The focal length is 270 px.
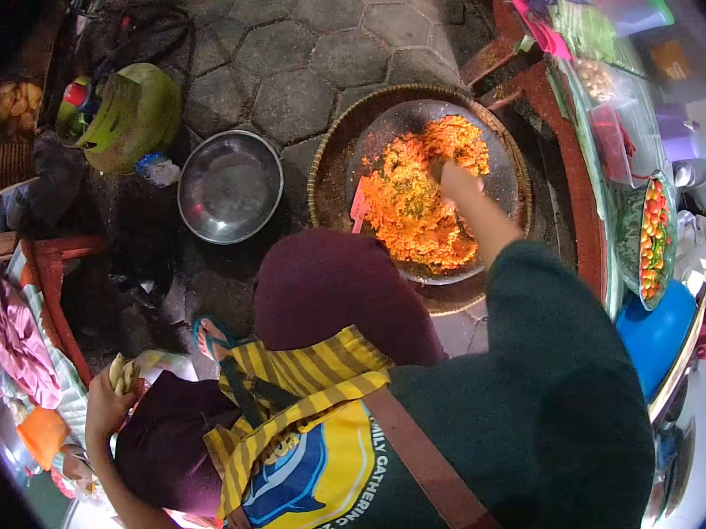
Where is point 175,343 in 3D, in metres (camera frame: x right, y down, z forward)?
(-0.491, 0.212, 0.607)

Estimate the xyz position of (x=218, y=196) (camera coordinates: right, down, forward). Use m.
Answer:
(-0.308, -0.154, 0.549)

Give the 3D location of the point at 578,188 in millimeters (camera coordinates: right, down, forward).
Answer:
(434, -152, 375)

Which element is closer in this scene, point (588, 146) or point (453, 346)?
point (588, 146)

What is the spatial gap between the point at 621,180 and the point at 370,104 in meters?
0.558

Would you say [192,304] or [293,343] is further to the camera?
[192,304]

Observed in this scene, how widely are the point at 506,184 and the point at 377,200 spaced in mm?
319

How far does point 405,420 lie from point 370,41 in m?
0.801

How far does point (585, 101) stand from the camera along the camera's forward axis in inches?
11.34

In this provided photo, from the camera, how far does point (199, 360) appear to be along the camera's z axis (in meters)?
0.620

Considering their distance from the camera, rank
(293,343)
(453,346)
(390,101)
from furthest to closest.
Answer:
1. (453,346)
2. (390,101)
3. (293,343)

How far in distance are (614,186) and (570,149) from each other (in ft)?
0.408

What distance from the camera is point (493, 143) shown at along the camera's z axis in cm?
52.6

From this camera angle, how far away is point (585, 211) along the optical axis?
0.374 m

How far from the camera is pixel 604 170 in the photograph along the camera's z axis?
1.024 feet

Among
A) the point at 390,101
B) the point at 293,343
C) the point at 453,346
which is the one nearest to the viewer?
the point at 293,343

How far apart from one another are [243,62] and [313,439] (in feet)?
2.554

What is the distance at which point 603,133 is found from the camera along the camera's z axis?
0.932 ft

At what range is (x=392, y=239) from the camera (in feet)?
1.816

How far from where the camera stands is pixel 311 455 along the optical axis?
0.604 feet

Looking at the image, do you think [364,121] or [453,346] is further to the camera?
[453,346]

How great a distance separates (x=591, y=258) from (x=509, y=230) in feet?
0.750

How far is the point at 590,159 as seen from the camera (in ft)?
1.042
